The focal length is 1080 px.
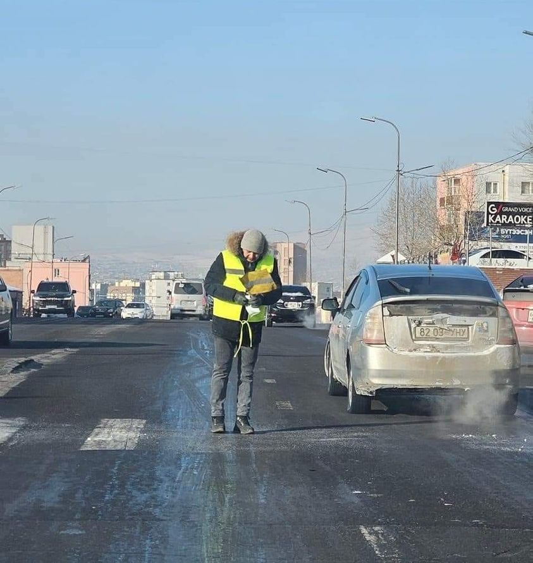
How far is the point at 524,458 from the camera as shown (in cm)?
832

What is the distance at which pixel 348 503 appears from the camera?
6578 millimetres

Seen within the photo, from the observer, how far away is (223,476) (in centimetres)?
741

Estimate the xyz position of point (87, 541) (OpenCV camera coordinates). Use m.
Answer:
(-0.93, 1.35, 5.59)

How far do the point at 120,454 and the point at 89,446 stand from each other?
0.50m

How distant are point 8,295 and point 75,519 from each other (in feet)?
54.1

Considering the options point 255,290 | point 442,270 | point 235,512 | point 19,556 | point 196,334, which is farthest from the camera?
point 196,334

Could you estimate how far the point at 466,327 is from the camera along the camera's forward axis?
412 inches

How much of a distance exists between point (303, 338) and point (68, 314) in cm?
3429

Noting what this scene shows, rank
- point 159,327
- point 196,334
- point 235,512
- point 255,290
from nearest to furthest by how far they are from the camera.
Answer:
point 235,512
point 255,290
point 196,334
point 159,327

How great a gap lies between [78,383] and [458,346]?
5.53 metres

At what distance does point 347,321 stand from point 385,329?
4.04ft

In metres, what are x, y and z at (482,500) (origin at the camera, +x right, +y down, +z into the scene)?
(1.34, 1.36, 6.68)

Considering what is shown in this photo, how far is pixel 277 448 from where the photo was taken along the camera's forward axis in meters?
8.69

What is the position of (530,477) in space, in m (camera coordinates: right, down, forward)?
(1.84, 1.37, 7.52)

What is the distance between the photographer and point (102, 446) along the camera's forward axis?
8.73 meters

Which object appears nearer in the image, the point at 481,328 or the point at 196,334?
the point at 481,328

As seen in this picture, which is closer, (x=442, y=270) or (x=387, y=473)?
(x=387, y=473)

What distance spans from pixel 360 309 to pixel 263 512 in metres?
5.18

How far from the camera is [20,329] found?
29.7 meters

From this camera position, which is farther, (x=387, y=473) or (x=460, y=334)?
(x=460, y=334)

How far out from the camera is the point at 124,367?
1638cm

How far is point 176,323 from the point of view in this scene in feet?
131
